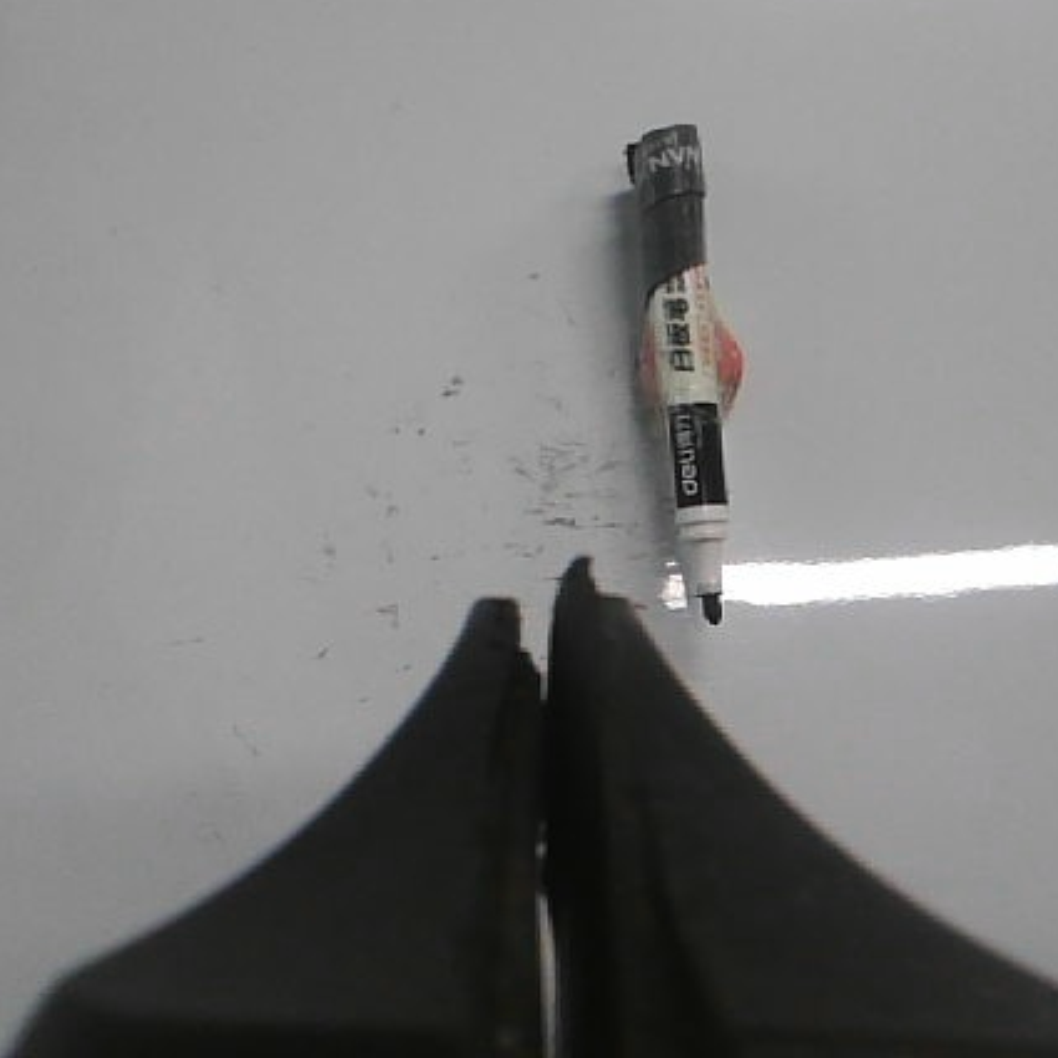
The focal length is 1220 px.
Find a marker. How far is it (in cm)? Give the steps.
Position in the image: (690, 359)
Opposite edges: (676, 125), (706, 615)
Apparent size = sqrt((706 - 676)^2 + (615 - 125)^2) = 491 px
True size: about 13.5 cm
Distance from the camera = focal length * true size / apparent size = 1220 * 13.5 / 491 = 33.5 cm
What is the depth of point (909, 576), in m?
0.34
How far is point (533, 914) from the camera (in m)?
0.08
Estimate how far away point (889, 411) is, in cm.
35.0
